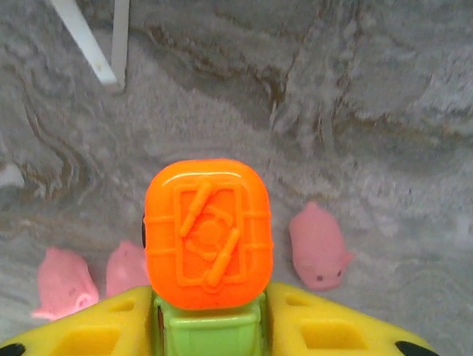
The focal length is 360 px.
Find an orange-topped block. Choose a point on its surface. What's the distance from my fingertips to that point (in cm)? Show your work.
Where the fingertips would meet: at (209, 304), depth ≈ 9.3 cm
Orange-topped block: at (207, 207), depth ≈ 7.4 cm
Forward = object depth - fingertip depth = 7.4 - 9.3 = -1.9 cm
Right of the fingertips ≈ -0.1 cm
Down from the fingertips ≈ -2.7 cm
Total distance = √(forward² + right² + down²) = √((-1.9)² + (-0.1)² + (-2.7)²) = 3.3 cm
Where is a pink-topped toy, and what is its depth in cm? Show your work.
Pixel: (322, 258)
Edge pixels: (299, 212), (336, 285)
Size in pixels = √((336 - 299)² + (285 - 212)²) = 82 px
Actual size ≈ 4.5 cm
Depth = focal length × actual size / size in pixels = 360 × 4.5 / 82 = 19.8 cm
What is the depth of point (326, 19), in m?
0.277
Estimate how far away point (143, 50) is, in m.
0.281
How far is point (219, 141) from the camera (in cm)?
25.3
